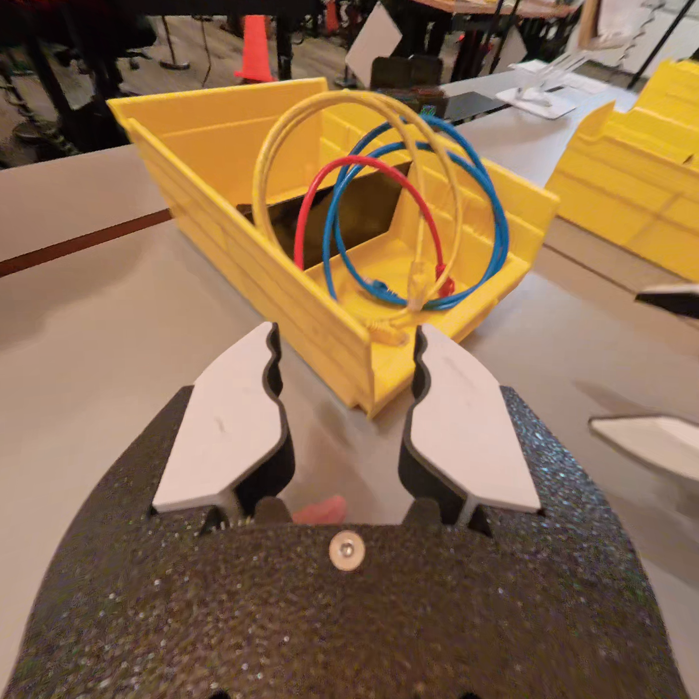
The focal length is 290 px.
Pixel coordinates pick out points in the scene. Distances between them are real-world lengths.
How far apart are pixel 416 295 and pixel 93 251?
296 mm

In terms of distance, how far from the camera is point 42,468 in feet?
0.556

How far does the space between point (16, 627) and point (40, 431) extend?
97mm

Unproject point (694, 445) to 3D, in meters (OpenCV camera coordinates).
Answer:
(0.121, 0.034, 0.103)

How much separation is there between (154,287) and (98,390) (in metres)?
0.099

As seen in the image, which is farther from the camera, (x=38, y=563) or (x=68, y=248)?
(x=68, y=248)

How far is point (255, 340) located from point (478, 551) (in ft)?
0.300

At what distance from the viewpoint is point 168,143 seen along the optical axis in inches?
10.05

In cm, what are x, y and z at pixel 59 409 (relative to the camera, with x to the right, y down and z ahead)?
(-18.7, 3.9, 18.9)

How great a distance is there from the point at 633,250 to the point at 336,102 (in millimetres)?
447

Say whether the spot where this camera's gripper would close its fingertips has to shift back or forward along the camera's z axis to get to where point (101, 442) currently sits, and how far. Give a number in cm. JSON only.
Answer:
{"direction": "forward", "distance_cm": 3.8}

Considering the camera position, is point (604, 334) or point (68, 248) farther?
point (604, 334)

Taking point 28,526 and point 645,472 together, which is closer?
point 28,526

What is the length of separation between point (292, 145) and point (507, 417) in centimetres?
36.9

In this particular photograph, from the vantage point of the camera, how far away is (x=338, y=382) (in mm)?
194

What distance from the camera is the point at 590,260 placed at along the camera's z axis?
1.228ft

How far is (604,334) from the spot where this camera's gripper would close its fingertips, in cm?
30.0

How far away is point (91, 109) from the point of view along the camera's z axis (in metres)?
1.489

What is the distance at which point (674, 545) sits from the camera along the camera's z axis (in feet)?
0.621

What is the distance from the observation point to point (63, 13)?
42.93 inches

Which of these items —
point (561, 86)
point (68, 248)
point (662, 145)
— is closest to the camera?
point (68, 248)

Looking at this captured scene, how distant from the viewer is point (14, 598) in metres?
0.138

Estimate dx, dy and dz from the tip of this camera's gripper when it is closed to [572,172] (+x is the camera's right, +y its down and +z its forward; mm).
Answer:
(299, -227, 250)

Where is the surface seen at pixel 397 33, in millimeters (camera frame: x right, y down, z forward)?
(383, -2506, 2327)

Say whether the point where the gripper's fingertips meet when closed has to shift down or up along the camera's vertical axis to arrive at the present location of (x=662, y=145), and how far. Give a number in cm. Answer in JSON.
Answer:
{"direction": "up", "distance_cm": 30.4}

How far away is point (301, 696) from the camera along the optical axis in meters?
0.036

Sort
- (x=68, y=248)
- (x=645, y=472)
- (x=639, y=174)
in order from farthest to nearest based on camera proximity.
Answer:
(x=639, y=174)
(x=68, y=248)
(x=645, y=472)
